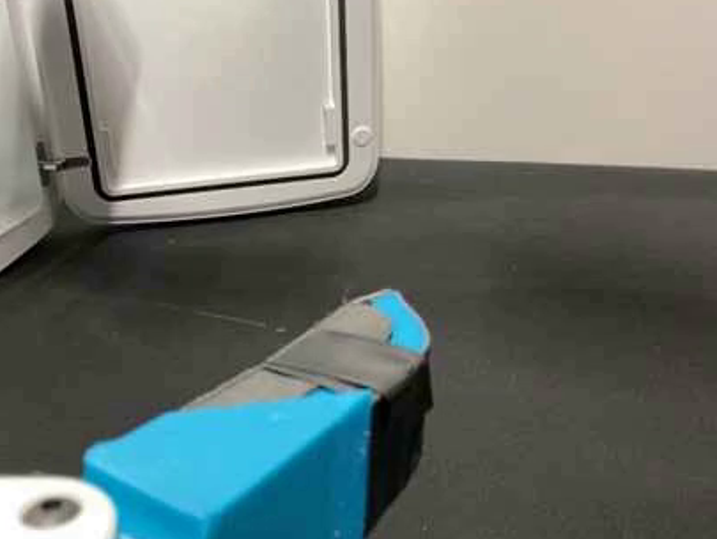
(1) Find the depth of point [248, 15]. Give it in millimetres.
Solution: Close to 619 mm.
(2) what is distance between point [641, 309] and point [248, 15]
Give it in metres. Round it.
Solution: approx 0.36 m
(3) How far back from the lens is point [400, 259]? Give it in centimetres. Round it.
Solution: The depth is 58 cm.
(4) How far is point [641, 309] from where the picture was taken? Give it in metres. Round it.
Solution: 0.50 m.
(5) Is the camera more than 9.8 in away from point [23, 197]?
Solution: yep
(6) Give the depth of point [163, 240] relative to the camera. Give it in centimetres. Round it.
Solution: Close to 62 cm.
